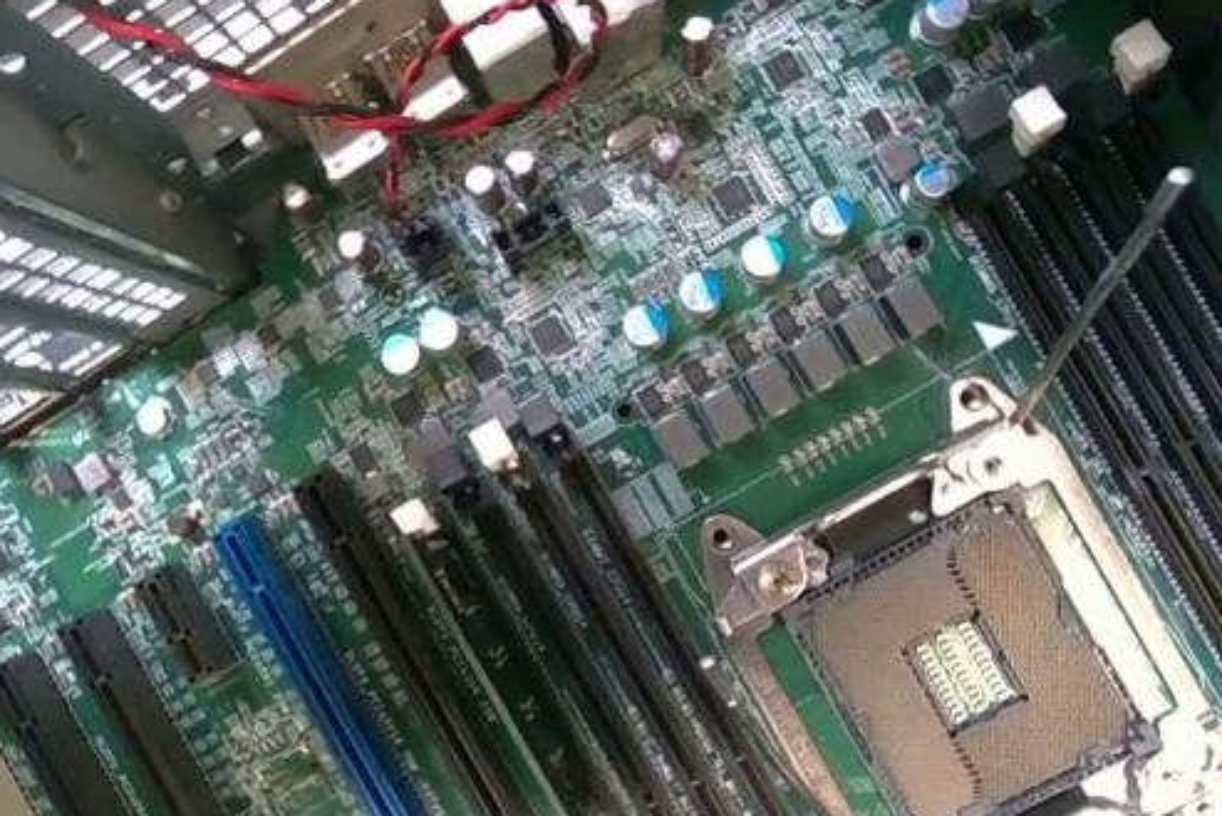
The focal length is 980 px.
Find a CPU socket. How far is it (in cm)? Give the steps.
Position in the image: (965, 673)
Endpoints: (800, 780), (1151, 590)
Span in pixels = √((1151 - 800)² + (780 - 590)²) = 399 px
Actual span ≈ 7.9 cm
Depth = focal length × actual span / span in pixels = 980 × 7.9 / 399 = 19.4 cm
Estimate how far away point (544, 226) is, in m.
0.195
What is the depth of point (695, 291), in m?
0.191
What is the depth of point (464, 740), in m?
0.200
